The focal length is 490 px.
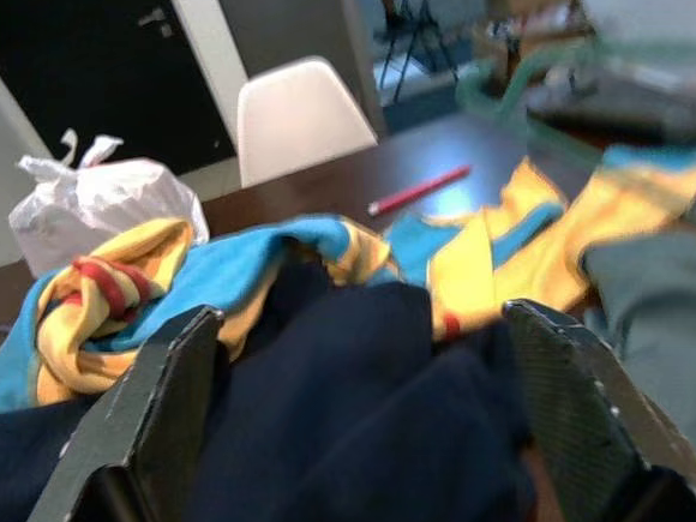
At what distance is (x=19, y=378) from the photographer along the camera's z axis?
23.6cm

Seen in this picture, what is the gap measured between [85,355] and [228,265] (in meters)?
0.087

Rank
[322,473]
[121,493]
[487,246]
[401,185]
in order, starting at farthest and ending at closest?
[401,185] → [487,246] → [322,473] → [121,493]

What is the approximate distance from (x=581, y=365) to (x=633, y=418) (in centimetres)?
1.1

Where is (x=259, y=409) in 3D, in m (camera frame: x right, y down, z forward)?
(-0.034, 0.056, 0.185)

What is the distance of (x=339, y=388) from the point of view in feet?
0.631

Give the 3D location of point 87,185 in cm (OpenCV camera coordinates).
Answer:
(-31.6, -9.1, 58.4)

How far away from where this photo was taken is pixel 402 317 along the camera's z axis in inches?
8.99

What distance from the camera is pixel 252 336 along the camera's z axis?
263 millimetres

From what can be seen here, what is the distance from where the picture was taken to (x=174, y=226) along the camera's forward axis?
1.110ft

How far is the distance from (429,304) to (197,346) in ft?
0.577

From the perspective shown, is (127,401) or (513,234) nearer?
(127,401)

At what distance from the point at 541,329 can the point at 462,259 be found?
1.044ft

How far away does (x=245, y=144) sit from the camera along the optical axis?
1116 mm

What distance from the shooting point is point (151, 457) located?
71 millimetres

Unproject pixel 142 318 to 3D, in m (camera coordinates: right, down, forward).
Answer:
(-0.116, 0.032, 0.274)

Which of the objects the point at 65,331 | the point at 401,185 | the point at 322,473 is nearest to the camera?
the point at 322,473

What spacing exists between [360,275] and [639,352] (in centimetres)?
16.1

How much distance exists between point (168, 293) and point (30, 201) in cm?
39.6

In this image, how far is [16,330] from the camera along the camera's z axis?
0.255 m

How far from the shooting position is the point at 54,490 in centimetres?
6.2

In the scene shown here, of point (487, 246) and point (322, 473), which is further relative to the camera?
point (487, 246)
